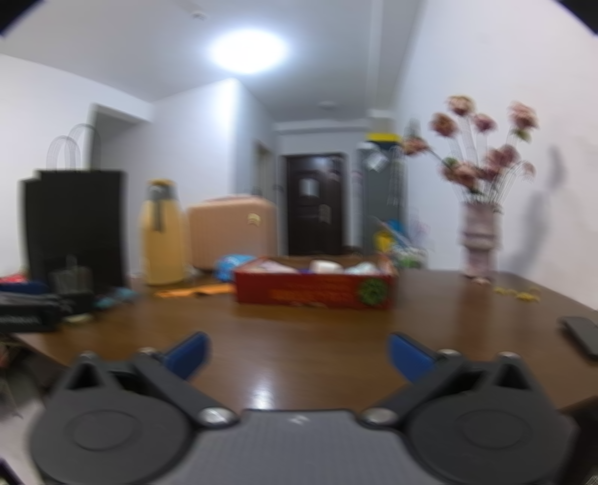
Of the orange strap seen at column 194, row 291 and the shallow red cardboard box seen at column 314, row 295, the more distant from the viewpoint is the orange strap.
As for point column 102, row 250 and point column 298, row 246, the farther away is point column 298, row 246.
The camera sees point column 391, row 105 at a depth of 325.5cm.
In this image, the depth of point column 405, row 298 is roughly 57.6cm.
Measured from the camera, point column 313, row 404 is 24.7cm away.
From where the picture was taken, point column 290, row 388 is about 27.6cm away.
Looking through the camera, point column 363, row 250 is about 333.9cm away.
